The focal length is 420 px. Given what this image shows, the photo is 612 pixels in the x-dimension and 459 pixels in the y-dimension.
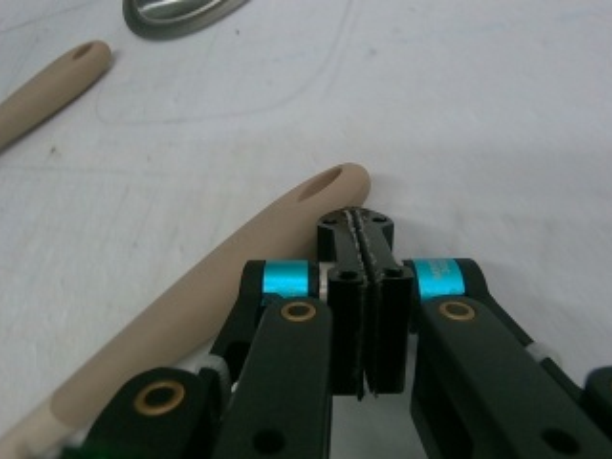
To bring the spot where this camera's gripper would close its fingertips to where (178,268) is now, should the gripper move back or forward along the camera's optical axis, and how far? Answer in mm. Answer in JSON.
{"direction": "forward", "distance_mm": 31}

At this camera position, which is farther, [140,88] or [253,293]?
[140,88]

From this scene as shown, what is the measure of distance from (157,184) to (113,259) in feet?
0.111

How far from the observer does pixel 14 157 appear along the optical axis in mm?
244

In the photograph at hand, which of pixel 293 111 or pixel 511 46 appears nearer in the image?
pixel 511 46

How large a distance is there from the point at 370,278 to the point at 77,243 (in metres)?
0.152

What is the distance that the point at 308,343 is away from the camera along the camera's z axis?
0.197ft

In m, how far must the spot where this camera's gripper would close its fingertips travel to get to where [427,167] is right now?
0.033

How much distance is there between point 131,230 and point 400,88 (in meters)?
0.114

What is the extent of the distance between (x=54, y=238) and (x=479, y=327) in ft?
0.626

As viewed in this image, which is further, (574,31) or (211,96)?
(211,96)

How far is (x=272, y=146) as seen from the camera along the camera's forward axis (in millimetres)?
144

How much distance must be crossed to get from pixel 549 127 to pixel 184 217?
0.118 meters

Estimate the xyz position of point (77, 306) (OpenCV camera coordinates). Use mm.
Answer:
(-90, 30, 163)

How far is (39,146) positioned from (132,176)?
3.88 inches

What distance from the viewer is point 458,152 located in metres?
0.109

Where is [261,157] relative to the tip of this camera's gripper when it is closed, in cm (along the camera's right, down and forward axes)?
(-2.5, -3.1, 3.2)

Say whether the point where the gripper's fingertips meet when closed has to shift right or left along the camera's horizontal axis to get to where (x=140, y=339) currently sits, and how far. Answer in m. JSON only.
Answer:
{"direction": "left", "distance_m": 0.052}

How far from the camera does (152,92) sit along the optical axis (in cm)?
19.6

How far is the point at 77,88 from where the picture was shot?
226 millimetres

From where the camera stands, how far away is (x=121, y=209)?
0.567ft

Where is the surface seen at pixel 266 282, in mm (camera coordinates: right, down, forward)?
(-7, 10, 79)

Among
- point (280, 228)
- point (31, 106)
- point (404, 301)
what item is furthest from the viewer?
point (31, 106)

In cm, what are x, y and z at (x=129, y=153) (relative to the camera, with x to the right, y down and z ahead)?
(-7.9, -3.4, 18.6)

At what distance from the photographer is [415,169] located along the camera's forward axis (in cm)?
11.4

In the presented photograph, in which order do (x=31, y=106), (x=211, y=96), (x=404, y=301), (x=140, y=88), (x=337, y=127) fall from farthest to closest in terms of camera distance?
(x=31, y=106) → (x=140, y=88) → (x=211, y=96) → (x=337, y=127) → (x=404, y=301)

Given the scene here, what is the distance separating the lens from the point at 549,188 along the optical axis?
9.5 centimetres
